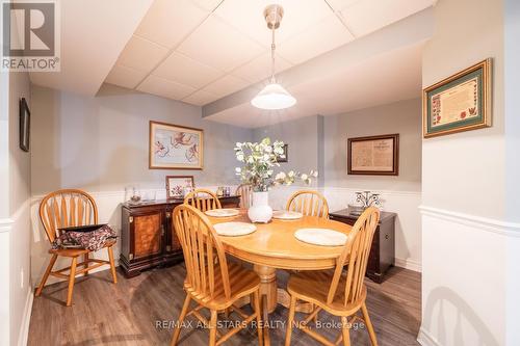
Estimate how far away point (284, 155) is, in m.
3.785
